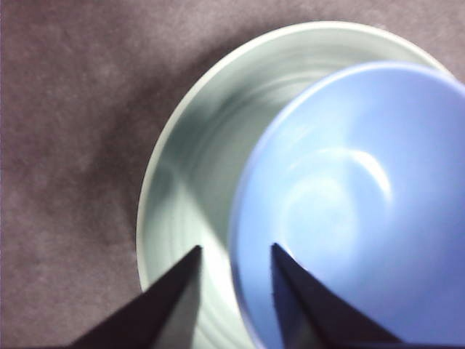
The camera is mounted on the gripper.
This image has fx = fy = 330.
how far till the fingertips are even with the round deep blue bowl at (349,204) 6.2 cm
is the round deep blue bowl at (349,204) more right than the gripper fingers yes
